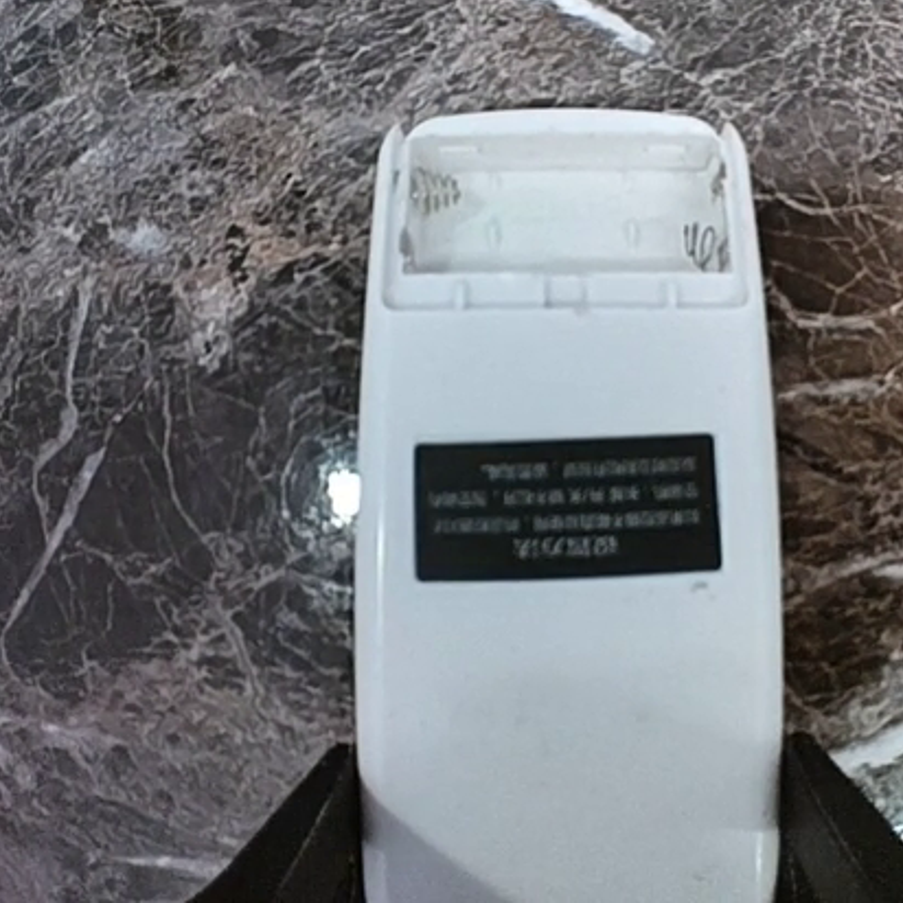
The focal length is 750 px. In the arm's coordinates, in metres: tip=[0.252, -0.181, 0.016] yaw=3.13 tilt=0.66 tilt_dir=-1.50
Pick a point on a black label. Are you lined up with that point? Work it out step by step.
Black label: pixel (577, 507)
Going straight down, the gripper lands at: (574, 778)
Gap right in the picture ≈ 0.002 m
Gap up in the picture ≈ 0.037 m
Picture right, in the arm's axes = (cos(yaw), sin(yaw)) = (cos(3.13), sin(3.13)) = (-1.000, 0.012)
Picture up, in the arm's axes = (-sin(yaw), cos(yaw)) = (-0.012, -1.000)
Move = gap right * picture right + gap up * picture up = 0.002 * (-1.000, 0.012) + 0.037 * (-0.012, -1.000) = (-0.002, -0.037) m
New position = tip + move = (0.252, -0.181) + (-0.002, -0.037) = (0.250, -0.218) m
Distance to move = sqrt((-0.002)^2 + (-0.037)^2) = 0.037 m
Lined up (within 0.02 m)? 0.037 >= 0.02, so no
